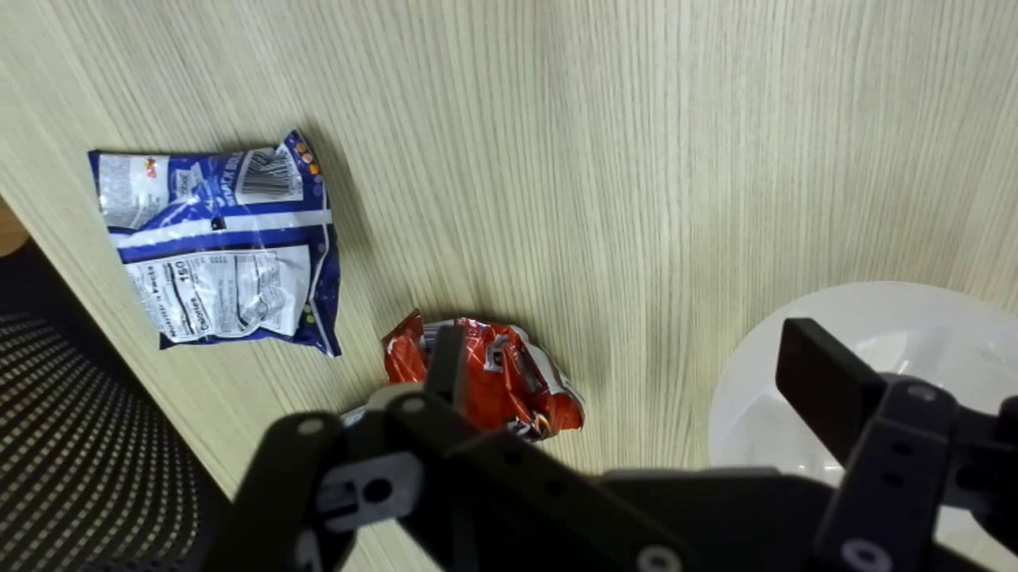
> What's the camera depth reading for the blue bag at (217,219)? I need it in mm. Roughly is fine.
Around 316 millimeters
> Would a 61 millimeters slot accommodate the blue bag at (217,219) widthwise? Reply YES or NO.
NO
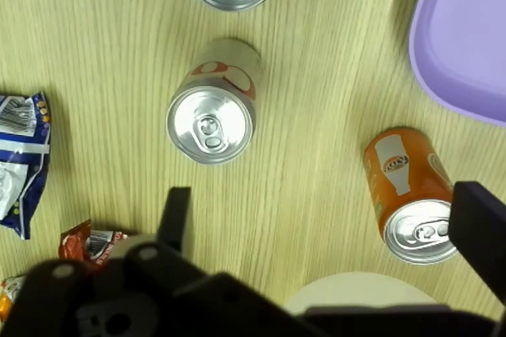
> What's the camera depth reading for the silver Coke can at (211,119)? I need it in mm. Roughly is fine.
Around 293 millimeters
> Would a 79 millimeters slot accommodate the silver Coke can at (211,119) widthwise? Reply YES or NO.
YES
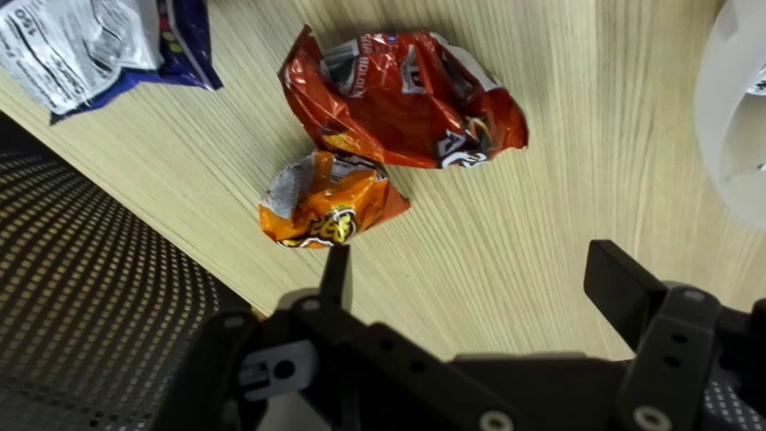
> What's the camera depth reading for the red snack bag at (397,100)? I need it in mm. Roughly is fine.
Around 249 millimeters
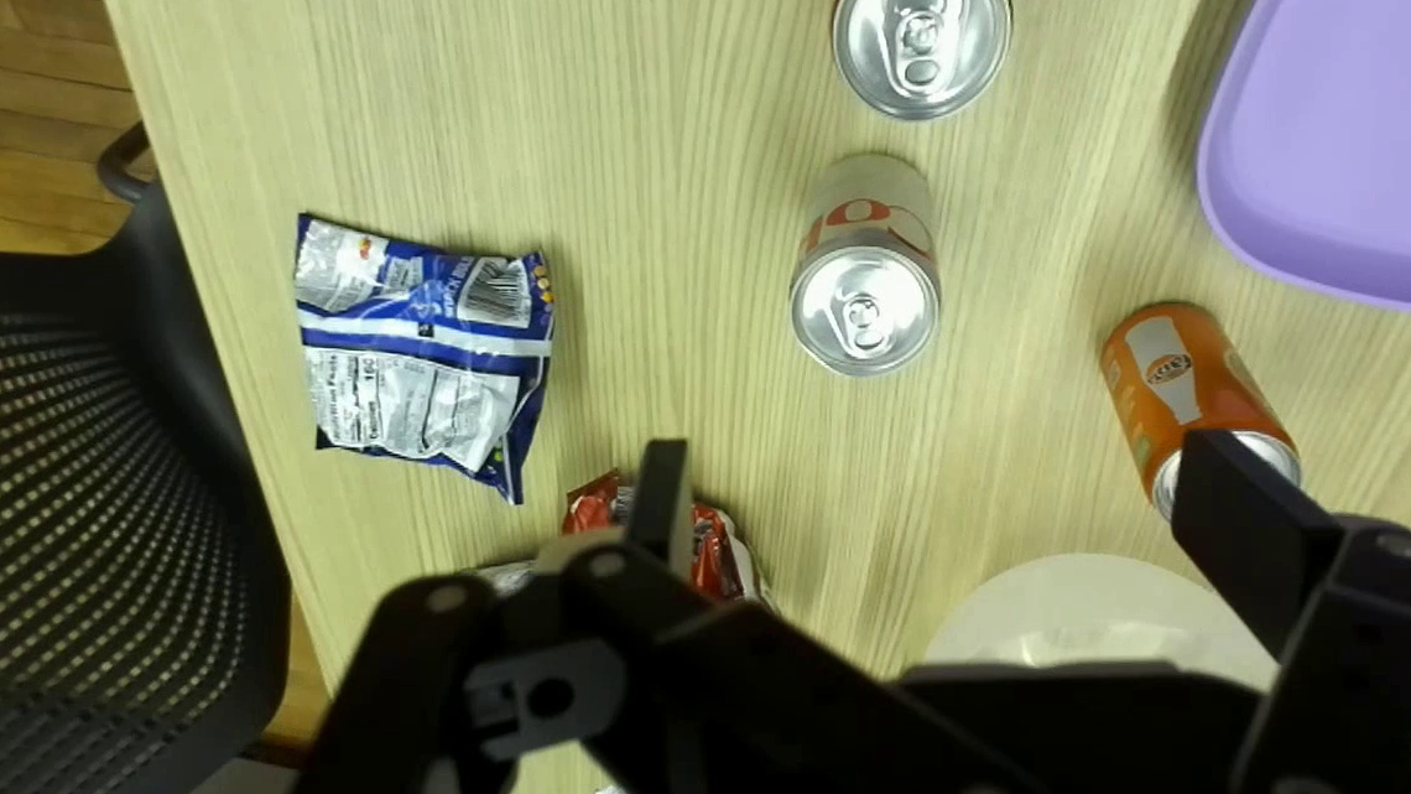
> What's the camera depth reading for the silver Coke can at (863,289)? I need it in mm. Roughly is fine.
Around 324 millimeters
